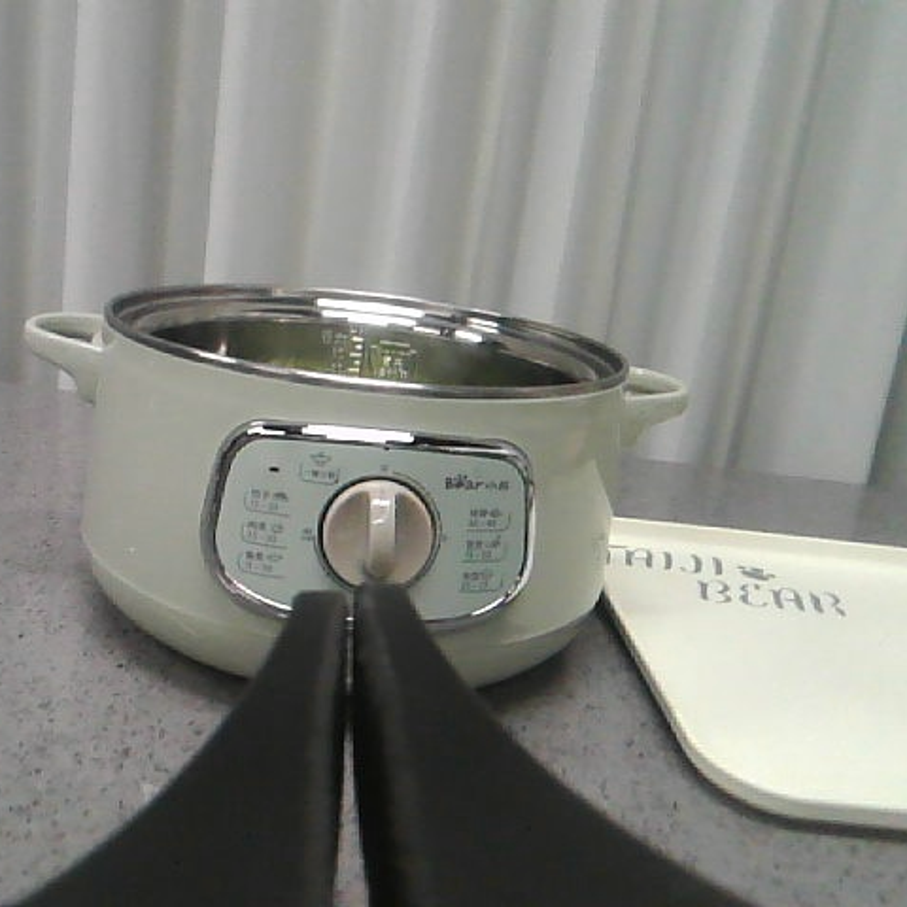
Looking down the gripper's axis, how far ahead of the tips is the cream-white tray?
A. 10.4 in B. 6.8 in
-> A.
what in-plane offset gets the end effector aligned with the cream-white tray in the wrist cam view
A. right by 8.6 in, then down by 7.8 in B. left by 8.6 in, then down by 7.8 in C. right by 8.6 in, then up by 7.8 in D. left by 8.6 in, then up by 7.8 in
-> A.
